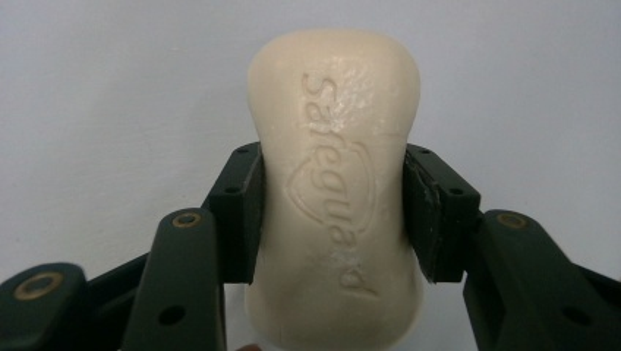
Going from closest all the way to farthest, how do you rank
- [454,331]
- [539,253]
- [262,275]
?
[539,253] → [262,275] → [454,331]

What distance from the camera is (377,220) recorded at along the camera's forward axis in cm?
7.5

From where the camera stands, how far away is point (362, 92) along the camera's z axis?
7.4 centimetres

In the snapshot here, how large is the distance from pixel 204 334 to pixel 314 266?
33 millimetres

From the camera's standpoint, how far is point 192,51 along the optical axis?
0.436ft

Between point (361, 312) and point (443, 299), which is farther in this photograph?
point (443, 299)

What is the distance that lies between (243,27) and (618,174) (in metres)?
0.176

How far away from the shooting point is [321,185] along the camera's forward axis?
74 mm

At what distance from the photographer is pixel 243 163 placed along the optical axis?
87 millimetres

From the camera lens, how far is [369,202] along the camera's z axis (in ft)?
0.244

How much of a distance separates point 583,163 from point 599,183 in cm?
1.1

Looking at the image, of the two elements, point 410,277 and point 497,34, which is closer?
point 410,277

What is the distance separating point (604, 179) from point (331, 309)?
0.465 feet

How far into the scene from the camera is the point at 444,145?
0.444 feet

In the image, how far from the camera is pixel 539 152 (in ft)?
0.452

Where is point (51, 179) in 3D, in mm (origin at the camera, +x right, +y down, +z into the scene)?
(-101, 1, 123)

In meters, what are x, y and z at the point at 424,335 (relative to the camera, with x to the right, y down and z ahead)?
(0.045, 0.063, 0.124)

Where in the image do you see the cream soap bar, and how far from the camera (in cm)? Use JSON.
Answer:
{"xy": [337, 146], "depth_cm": 7.3}
